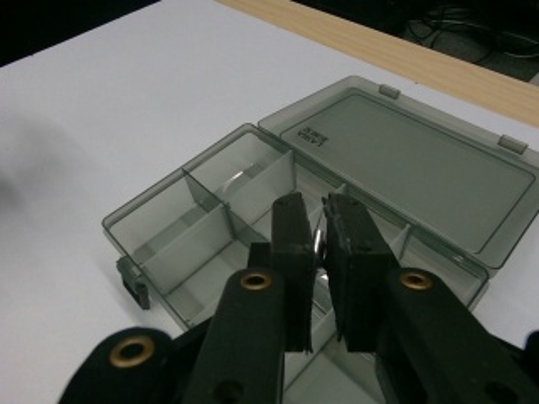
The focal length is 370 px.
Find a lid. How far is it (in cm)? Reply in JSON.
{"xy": [464, 180], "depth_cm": 28.0}
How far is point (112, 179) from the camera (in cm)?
31.8
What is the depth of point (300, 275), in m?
0.077
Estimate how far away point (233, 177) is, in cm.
29.6
